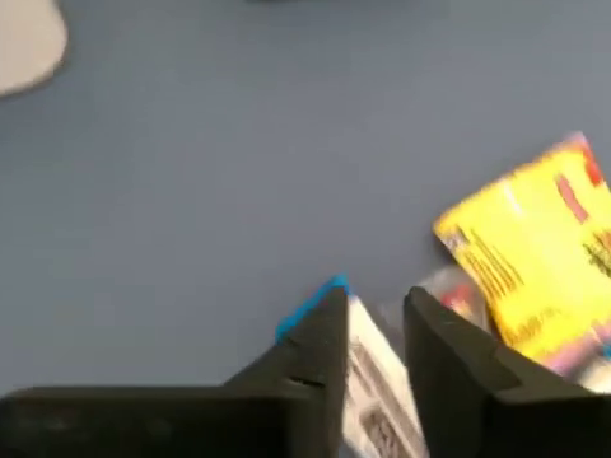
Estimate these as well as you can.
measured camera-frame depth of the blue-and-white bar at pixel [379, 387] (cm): 13.3
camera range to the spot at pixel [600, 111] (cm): 18.9
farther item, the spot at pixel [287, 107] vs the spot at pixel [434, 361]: spot at pixel [287, 107]
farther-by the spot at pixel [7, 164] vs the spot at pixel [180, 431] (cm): 13.1
